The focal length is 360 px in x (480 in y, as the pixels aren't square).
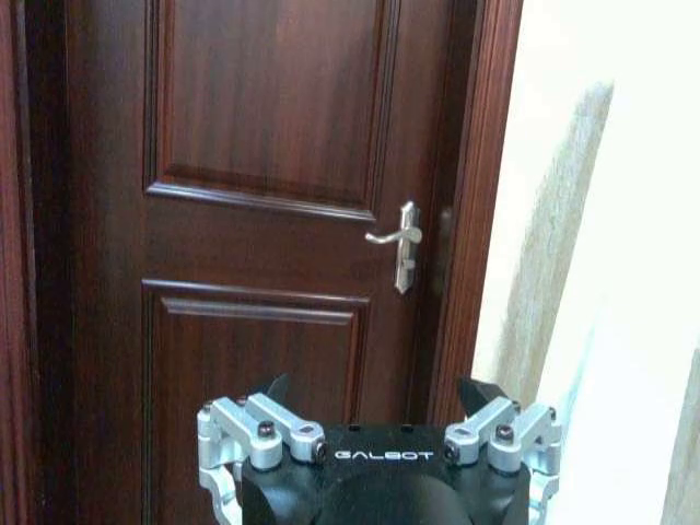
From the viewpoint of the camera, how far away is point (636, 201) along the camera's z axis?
725 millimetres

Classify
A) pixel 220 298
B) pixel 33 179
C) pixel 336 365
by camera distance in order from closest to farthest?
pixel 33 179 < pixel 220 298 < pixel 336 365

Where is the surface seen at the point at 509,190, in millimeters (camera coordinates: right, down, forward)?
(281, -105, 663)

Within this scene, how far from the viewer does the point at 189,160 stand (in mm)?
624

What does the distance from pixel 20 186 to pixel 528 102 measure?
2.613ft

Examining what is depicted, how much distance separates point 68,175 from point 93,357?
237mm

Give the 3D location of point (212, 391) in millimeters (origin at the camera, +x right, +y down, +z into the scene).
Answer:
(-277, 179, 683)

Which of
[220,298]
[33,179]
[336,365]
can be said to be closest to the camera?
[33,179]

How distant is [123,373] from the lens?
64.3 cm

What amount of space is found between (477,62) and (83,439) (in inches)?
34.06

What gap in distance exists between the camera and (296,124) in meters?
0.657

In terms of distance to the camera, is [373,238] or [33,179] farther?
[373,238]

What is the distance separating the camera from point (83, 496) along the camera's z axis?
657mm

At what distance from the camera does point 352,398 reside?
75.0 centimetres

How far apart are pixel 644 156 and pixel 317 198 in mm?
654

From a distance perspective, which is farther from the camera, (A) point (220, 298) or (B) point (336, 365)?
(B) point (336, 365)

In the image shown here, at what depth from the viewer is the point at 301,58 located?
0.645 metres

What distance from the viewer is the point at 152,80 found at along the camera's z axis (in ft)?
1.951

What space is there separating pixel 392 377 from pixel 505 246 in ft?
0.996

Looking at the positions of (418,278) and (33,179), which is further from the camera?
(418,278)

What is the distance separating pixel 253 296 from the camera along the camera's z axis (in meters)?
0.677

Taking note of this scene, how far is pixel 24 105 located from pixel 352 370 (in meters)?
0.603

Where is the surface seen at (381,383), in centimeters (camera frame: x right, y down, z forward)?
(5.1, 18.5, 75.8)
